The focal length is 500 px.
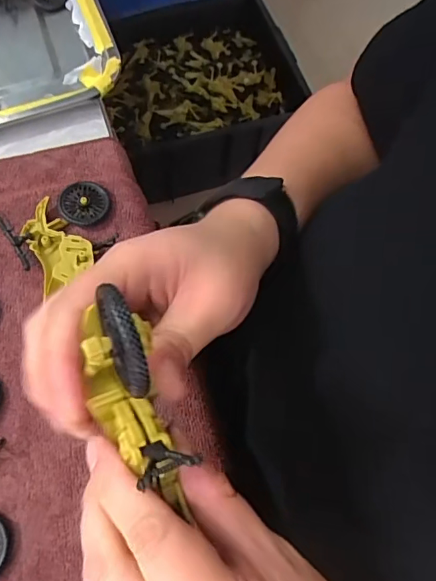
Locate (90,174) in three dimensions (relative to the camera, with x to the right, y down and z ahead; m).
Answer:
(-0.101, -0.092, 0.378)

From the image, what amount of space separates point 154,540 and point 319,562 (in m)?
0.13

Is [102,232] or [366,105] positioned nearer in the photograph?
[366,105]

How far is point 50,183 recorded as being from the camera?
36.8cm

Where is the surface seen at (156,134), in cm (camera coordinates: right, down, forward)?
(-14.3, -35.8, 111.6)

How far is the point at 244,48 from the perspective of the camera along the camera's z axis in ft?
4.11

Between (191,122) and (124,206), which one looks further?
(191,122)

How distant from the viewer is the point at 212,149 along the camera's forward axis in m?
1.14

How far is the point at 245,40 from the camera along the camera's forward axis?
1276 millimetres

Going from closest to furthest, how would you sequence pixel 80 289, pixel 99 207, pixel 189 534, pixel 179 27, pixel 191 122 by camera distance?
1. pixel 189 534
2. pixel 80 289
3. pixel 99 207
4. pixel 191 122
5. pixel 179 27

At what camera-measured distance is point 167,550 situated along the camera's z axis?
0.488ft

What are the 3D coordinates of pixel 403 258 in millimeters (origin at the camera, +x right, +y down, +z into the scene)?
(77, -14, 225)

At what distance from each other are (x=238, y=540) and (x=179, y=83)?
1.11m

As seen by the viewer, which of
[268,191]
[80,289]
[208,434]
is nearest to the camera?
[80,289]

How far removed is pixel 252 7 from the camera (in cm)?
124.3

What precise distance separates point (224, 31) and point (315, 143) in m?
1.10

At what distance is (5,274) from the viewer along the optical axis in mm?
339

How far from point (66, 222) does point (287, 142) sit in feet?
0.54

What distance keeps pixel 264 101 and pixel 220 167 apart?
0.18 meters

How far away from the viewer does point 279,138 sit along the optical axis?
336 mm

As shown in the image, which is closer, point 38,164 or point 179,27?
point 38,164

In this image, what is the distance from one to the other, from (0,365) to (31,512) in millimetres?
93

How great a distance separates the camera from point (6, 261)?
34.2cm
